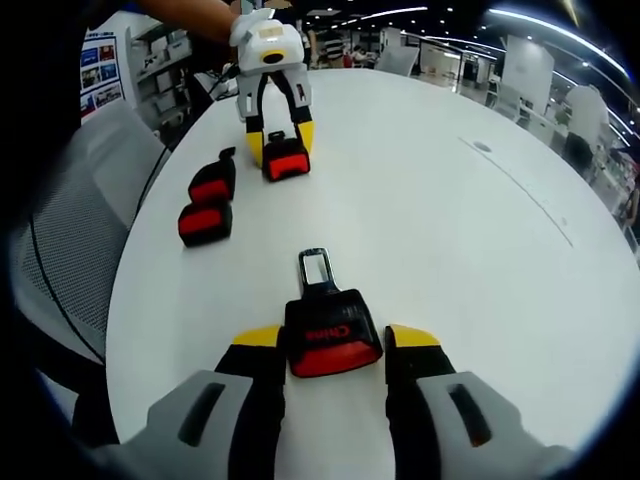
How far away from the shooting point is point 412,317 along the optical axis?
0.427 feet

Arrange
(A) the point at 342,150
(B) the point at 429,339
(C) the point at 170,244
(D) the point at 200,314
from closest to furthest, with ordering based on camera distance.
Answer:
1. (B) the point at 429,339
2. (D) the point at 200,314
3. (C) the point at 170,244
4. (A) the point at 342,150

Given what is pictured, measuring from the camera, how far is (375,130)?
1.147 feet

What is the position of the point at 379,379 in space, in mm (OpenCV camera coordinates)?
(32, 87, 104)

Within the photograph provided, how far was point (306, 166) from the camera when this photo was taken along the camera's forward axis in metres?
0.23

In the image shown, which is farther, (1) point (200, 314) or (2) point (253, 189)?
(2) point (253, 189)

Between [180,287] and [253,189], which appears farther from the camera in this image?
[253,189]

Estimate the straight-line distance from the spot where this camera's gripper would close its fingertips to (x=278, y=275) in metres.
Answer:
0.06

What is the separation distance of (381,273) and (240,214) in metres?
0.15

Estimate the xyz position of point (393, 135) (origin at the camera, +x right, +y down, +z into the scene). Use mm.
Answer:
(119, -180, 335)

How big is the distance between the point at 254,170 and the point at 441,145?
1.043ft

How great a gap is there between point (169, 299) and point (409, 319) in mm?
193

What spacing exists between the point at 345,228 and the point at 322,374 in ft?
0.41

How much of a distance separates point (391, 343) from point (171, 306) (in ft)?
0.56

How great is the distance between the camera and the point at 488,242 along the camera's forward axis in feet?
0.55

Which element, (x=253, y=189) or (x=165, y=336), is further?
(x=253, y=189)

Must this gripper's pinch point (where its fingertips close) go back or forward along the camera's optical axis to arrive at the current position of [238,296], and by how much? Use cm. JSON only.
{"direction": "forward", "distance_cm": 2.0}

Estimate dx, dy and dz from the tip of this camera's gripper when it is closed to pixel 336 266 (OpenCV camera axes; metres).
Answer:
(0.004, -0.038, 0.036)

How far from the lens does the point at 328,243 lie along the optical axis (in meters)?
0.18

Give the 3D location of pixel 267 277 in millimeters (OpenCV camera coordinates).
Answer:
(-45, 32, 157)

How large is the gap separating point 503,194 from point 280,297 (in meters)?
0.32

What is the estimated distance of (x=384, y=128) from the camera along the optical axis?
358mm

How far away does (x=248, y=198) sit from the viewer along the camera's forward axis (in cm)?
22.4

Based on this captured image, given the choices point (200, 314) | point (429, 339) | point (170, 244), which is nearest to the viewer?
point (429, 339)

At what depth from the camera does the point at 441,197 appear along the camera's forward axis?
0.21 meters

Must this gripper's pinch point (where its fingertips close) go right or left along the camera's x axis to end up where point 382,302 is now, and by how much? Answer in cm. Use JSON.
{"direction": "right", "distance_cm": 3.5}

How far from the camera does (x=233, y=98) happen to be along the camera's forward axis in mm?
742
